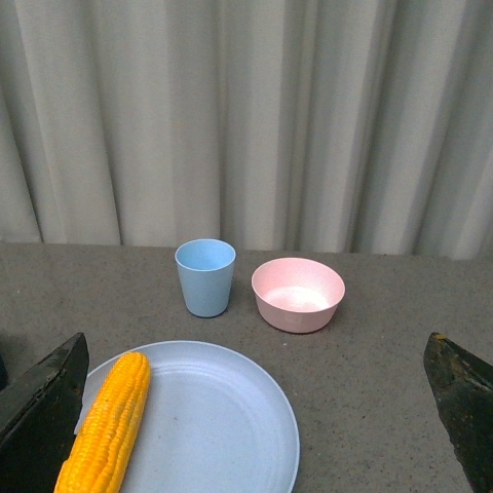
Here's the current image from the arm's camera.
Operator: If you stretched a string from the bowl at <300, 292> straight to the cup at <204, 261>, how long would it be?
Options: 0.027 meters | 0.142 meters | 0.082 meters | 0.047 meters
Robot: 0.142 meters
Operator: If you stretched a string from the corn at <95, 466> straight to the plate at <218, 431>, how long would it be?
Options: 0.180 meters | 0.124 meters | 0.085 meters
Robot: 0.124 meters
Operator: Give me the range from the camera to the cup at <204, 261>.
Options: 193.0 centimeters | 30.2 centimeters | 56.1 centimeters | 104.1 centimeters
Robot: 56.1 centimeters
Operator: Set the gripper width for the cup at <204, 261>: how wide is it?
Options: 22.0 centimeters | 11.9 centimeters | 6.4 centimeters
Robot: 6.4 centimeters
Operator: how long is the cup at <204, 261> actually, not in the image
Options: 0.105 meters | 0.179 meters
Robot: 0.105 meters
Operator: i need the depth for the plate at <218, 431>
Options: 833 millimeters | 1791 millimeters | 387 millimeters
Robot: 387 millimeters
